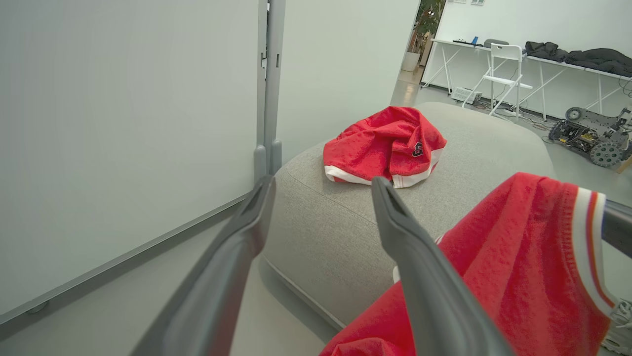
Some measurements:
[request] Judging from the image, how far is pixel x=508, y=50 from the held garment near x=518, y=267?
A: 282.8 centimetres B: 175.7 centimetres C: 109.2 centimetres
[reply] A: 282.8 centimetres
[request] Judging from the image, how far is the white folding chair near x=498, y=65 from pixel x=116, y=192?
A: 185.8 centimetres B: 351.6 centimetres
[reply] B: 351.6 centimetres
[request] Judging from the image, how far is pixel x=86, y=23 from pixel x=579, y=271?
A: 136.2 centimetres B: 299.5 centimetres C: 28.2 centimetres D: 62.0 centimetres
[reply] D: 62.0 centimetres
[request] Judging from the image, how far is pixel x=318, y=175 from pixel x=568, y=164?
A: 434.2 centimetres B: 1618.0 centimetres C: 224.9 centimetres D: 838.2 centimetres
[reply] C: 224.9 centimetres
